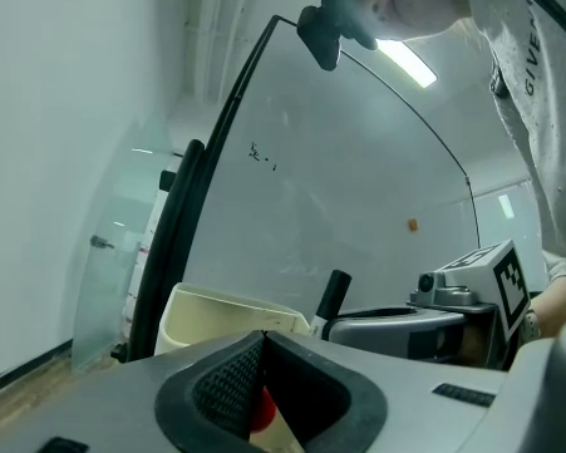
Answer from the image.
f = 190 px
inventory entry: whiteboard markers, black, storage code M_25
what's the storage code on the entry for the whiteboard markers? M_25
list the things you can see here a whiteboard, a cream container, a black-and-white marker-like object, dark gripper jaws, something red, a grey device with a square code, a person's arm, a glass door and ceiling lights.
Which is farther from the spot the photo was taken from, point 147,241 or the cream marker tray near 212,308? Point 147,241
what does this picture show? a wide-angle view from a gripper with dark jaws, facing a big whiteboard with a cream container and a black-and-white marker-like object in front of it.
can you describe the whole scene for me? a gripper with dark jaws is in the foreground, with something red visible between them and a cream container just beyond. behind that is a large whiteboard with a few small black marks, and a person's arm in a light speckled sleeve reaches in at the top right. there's also a glass door on the left, a bright ceiling light, and a grey device with a black-and-white square code on the right.
